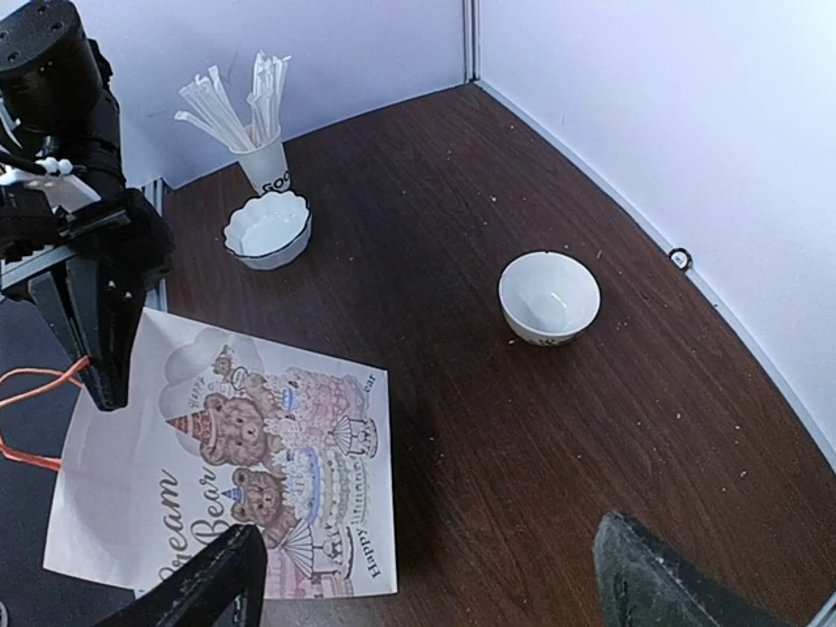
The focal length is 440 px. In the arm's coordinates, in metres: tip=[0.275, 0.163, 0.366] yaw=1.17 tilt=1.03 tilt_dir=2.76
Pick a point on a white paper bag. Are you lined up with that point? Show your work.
White paper bag: at (242, 427)
Going straight down, the gripper lands at: (445, 574)
Error right in the picture ≈ -0.145 m
Error up in the picture ≈ 0.096 m
Picture right, in the arm's axes = (cos(yaw), sin(yaw)) = (cos(1.17), sin(1.17)) = (0.390, 0.921)
Picture up, in the arm's axes = (-sin(yaw), cos(yaw)) = (-0.921, 0.390)
Move = error right · picture right + error up · picture up = -0.145 · (0.390, 0.921) + 0.096 · (-0.921, 0.390) = (-0.145, -0.096) m
Target = tip + move = (0.275, 0.163) + (-0.145, -0.096) = (0.130, 0.067) m
Length of the move = √((-0.145)² + (-0.096)²) = 0.174 m
Lined up (within 0.02 m)? 0.174 ≥ 0.02, so no
